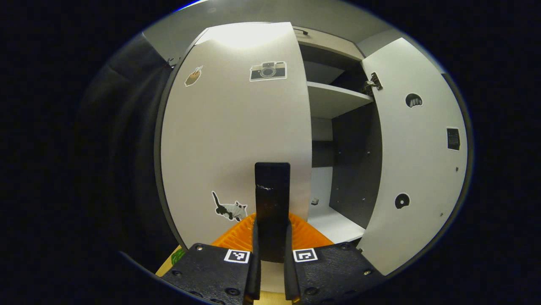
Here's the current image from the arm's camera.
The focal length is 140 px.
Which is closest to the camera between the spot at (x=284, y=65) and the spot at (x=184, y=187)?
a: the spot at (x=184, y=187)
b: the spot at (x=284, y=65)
b: the spot at (x=284, y=65)
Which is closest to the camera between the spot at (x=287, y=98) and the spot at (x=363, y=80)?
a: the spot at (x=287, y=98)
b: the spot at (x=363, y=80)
a: the spot at (x=287, y=98)
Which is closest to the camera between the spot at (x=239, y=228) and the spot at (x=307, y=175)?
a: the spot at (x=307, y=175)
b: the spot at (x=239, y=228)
b: the spot at (x=239, y=228)
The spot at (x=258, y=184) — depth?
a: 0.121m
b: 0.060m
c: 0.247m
a: 0.121m
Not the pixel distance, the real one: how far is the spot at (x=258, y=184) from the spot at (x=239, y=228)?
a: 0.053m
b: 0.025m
a: 0.053m
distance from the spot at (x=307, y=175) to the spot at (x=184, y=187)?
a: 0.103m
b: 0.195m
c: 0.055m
b: 0.195m
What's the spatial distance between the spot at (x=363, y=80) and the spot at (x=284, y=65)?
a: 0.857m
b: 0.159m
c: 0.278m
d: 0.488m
c: 0.278m
